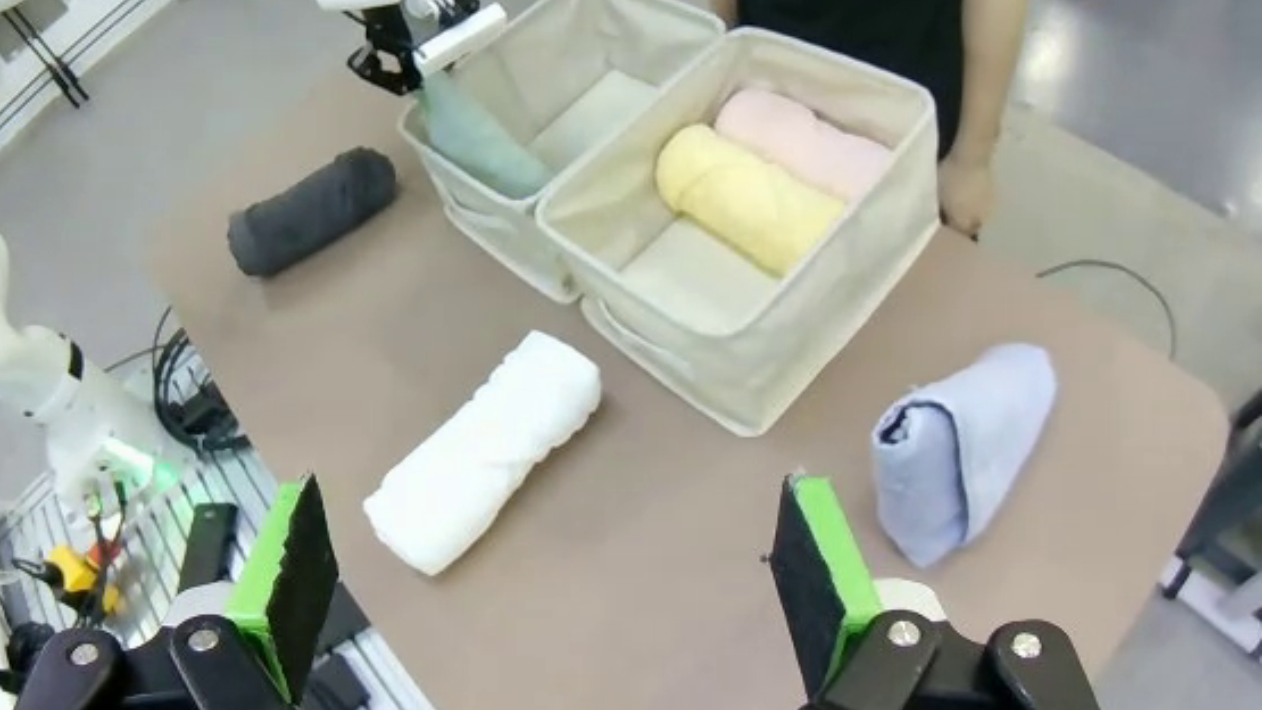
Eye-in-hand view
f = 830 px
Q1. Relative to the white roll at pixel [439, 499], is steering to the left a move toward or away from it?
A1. toward

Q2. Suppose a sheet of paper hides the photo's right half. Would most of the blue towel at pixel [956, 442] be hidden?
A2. yes

